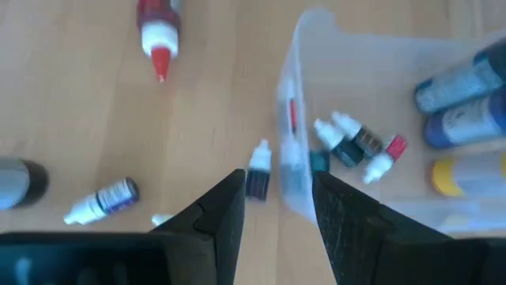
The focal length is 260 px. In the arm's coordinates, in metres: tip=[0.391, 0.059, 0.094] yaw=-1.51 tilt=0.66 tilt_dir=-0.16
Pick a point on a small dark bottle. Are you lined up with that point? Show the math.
Small dark bottle: pixel (258, 167)
Where the gripper would land, going straight down: (246, 200)
Offset right in the image ≈ 0.009 m
Offset up in the image ≈ 0.025 m
Image right, in the arm's axes = (cos(yaw), sin(yaw)) = (cos(-1.51), sin(-1.51)) = (0.061, -0.998)
Image up, in the arm's axes = (-sin(yaw), cos(yaw)) = (0.998, 0.061)
Move = offset right × image right + offset up × image up = 0.009 × (0.061, -0.998) + 0.025 × (0.998, 0.061) = (0.025, -0.007) m
New position = tip + move = (0.391, 0.059) + (0.025, -0.007) = (0.416, 0.052) m
Distance to move = √(0.025² + (-0.007)²) = 0.026 m
Lined up (within 0.02 m)? 0.026 ≥ 0.02, so no
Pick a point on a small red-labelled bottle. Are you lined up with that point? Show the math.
Small red-labelled bottle: pixel (159, 12)
Where the gripper would land, going straight down: (246, 200)
Offset right in the image ≈ -0.073 m
Offset up in the image ≈ 0.137 m
Image right, in the arm's axes = (cos(yaw), sin(yaw)) = (cos(-1.51), sin(-1.51)) = (0.061, -0.998)
Image up, in the arm's axes = (-sin(yaw), cos(yaw)) = (0.998, 0.061)
Move = offset right × image right + offset up × image up = -0.073 × (0.061, -0.998) + 0.137 × (0.998, 0.061) = (0.132, 0.081) m
New position = tip + move = (0.391, 0.059) + (0.132, 0.081) = (0.523, 0.140) m
Distance to move = √(0.132² + 0.081²) = 0.155 m
Lined up (within 0.02 m)? 0.155 ≥ 0.02, so no
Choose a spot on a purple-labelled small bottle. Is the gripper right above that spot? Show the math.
Purple-labelled small bottle: pixel (471, 123)
Where the gripper would land, going straight down: (246, 200)
Offset right in the image ≈ 0.174 m
Offset up in the image ≈ 0.060 m
Image right, in the arm's axes = (cos(yaw), sin(yaw)) = (cos(-1.51), sin(-1.51)) = (0.061, -0.998)
Image up, in the arm's axes = (-sin(yaw), cos(yaw)) = (0.998, 0.061)
Move = offset right × image right + offset up × image up = 0.174 × (0.061, -0.998) + 0.060 × (0.998, 0.061) = (0.070, -0.170) m
New position = tip + move = (0.391, 0.059) + (0.070, -0.170) = (0.461, -0.111) m
Distance to move = √(0.070² + (-0.170)²) = 0.184 m
Lined up (within 0.02 m)? 0.184 ≥ 0.02, so no
